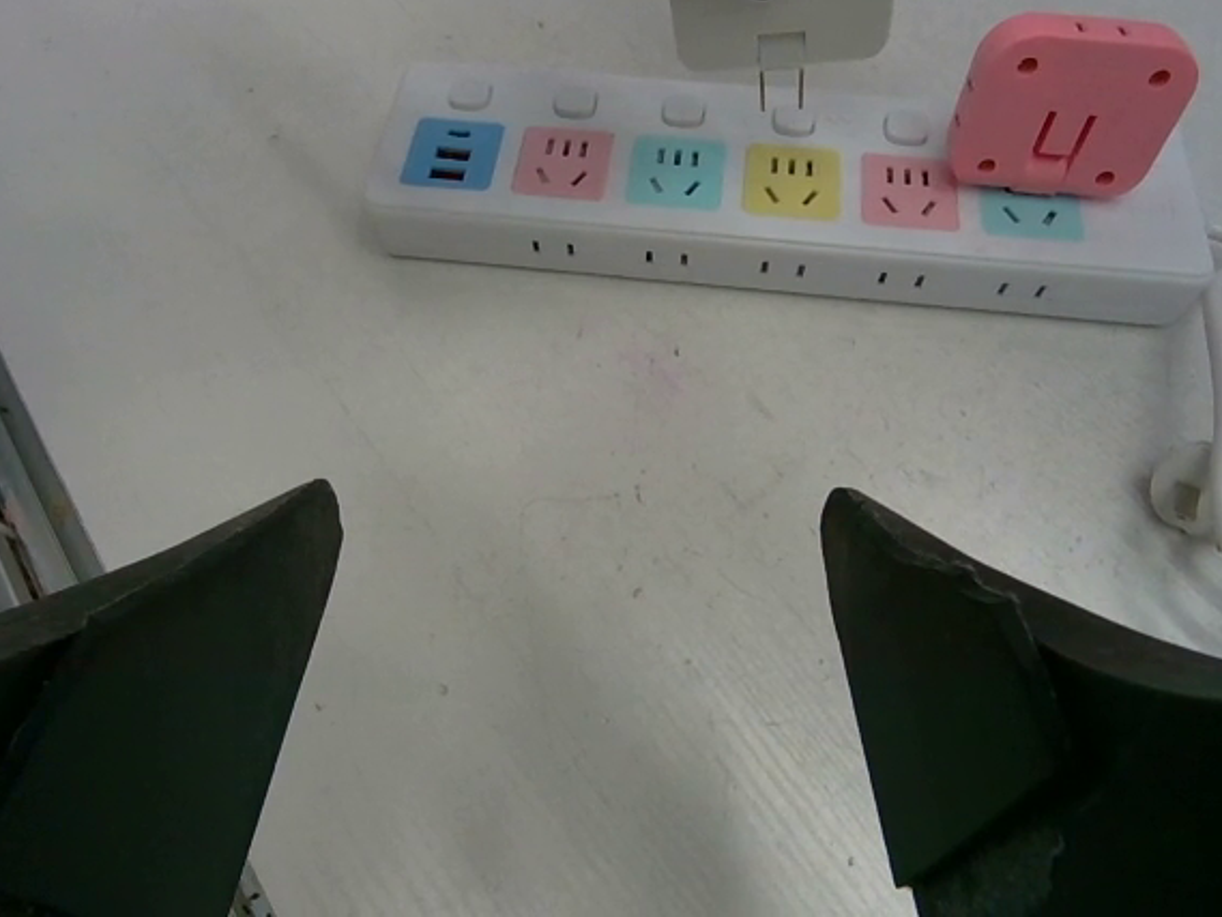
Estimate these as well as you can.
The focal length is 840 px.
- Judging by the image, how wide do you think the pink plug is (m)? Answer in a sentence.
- From the image, the width of the pink plug is estimated at 0.068 m.
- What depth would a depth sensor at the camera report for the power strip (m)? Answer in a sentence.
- The z-distance from the camera to the power strip is 0.312 m.
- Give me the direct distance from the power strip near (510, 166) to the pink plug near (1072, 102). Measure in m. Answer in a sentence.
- Measured in 3D, the distance from the power strip near (510, 166) to the pink plug near (1072, 102) is 0.191 m.
